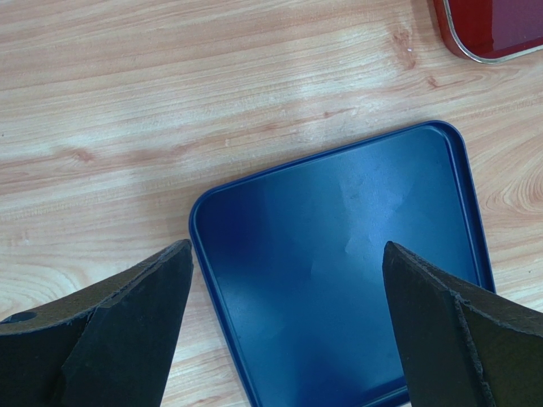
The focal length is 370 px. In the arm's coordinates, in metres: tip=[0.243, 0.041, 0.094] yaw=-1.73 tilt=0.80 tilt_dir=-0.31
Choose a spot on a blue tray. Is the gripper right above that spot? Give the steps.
Blue tray: pixel (295, 226)
Going straight down, the gripper lands at: (266, 224)
Offset right in the picture ≈ 0.019 m
Offset up in the picture ≈ -0.002 m
Picture right, in the arm's axes = (cos(yaw), sin(yaw)) = (cos(-1.73), sin(-1.73)) = (-0.159, -0.987)
Picture up, in the arm's axes = (-sin(yaw), cos(yaw)) = (0.987, -0.159)
Move = offset right × picture right + offset up × picture up = 0.019 × (-0.159, -0.987) + (-0.002) × (0.987, -0.159) = (-0.005, -0.018) m
Target = tip + move = (0.243, 0.041) + (-0.005, -0.018) = (0.238, 0.023) m
Length of the move = √((-0.005)² + (-0.018)²) = 0.019 m
Lined up (within 0.02 m)? 0.019 < 0.02, so yes
